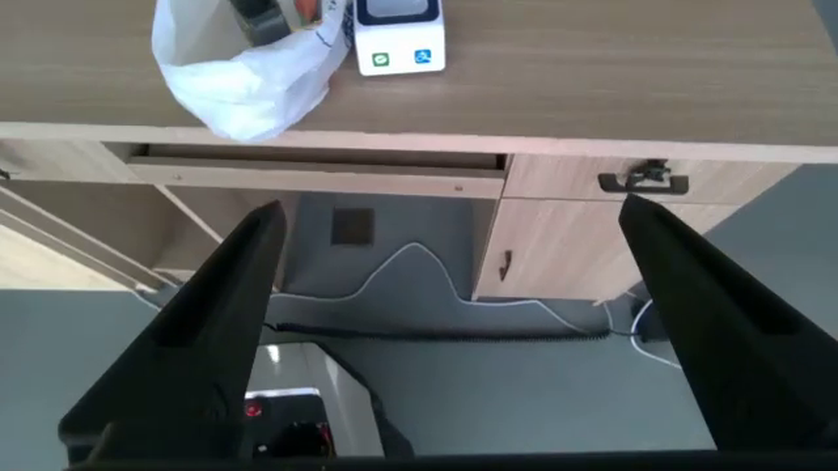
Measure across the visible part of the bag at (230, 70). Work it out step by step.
Real size ≈ 15.7 cm
Edge pixels: (161, 70), (334, 70)
Apparent size = 334 - 161 = 173 px
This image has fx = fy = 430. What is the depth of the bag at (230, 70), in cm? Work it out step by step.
Depth = focal length × real size / apparent size = 430 × 15.7 / 173 = 39.0 cm
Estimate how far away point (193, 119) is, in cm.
45.6
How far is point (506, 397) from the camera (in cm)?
101.4
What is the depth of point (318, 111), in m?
0.458
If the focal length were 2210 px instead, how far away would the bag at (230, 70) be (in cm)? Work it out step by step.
Depth = focal length × real size / apparent size = 2210 × 15.7 / 173 = 200.6 cm
